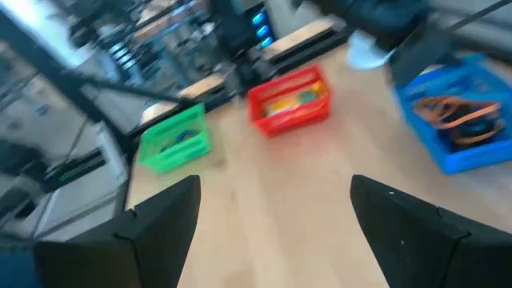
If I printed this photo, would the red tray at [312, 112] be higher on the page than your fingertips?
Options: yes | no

yes

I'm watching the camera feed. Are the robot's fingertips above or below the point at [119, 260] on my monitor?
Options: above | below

above

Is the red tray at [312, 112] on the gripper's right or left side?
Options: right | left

right

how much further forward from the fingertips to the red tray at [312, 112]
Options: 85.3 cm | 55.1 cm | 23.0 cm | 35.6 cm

35.6 cm

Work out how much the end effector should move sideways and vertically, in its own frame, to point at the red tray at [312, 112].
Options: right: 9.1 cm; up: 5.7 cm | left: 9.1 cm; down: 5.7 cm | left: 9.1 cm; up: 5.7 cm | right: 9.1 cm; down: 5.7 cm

right: 9.1 cm; down: 5.7 cm

